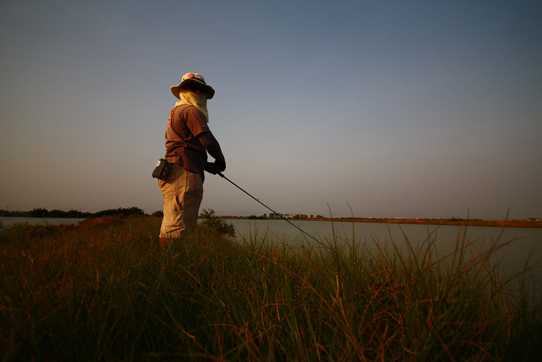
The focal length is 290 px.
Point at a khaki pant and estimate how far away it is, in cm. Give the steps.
Pixel: (180, 201)
Edge pixels: (176, 237), (183, 168)
Apparent span = √((183 − 176)² + (237 − 168)²) = 69 px
Actual span ≈ 52.5 cm
Distance from the camera = focal length × actual span ÷ apparent span = 290 × 52.5 ÷ 69 = 220.7 cm
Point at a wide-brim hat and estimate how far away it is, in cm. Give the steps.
Pixel: (194, 80)
Edge pixels: (171, 87), (212, 87)
Apparent span = 212 − 171 = 41 px
Actual span ≈ 32.8 cm
Distance from the camera = focal length × actual span ÷ apparent span = 290 × 32.8 ÷ 41 = 232.0 cm
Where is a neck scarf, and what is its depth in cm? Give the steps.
Pixel: (194, 101)
Edge pixels: (179, 92), (208, 112)
Apparent span = √((208 − 179)² + (112 − 92)²) = 35 px
Actual span ≈ 29.1 cm
Distance from the camera = focal length × actual span ÷ apparent span = 290 × 29.1 ÷ 35 = 241.1 cm
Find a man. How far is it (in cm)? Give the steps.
Pixel: (187, 156)
Edge pixels: (177, 237), (197, 73)
Apparent span = √((197 − 177)² + (237 − 73)²) = 165 px
Actual span ≈ 128.0 cm
Distance from the camera = focal length × actual span ÷ apparent span = 290 × 128.0 ÷ 165 = 225.0 cm
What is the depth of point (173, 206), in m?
2.210
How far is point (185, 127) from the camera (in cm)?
229.9
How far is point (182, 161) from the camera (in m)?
2.242
